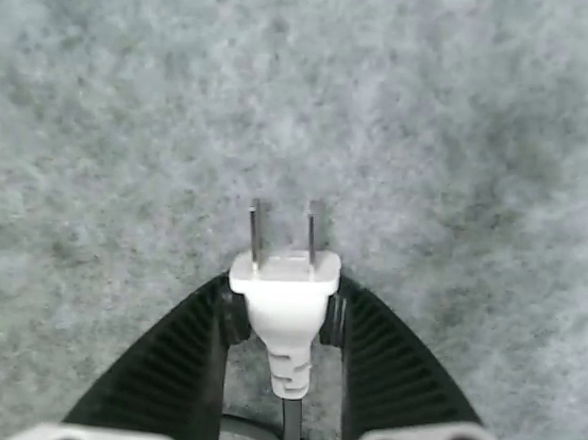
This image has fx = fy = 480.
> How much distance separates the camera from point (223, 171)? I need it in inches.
Its depth is about 4.2 in.
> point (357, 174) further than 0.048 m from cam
yes
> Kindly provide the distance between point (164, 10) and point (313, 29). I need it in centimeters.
roughly 2.9 cm
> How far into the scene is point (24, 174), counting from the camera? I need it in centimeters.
The camera is 10.6 cm from point (24, 174).
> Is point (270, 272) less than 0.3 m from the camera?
yes
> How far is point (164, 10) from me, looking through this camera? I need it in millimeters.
Somewhere near 92 mm.
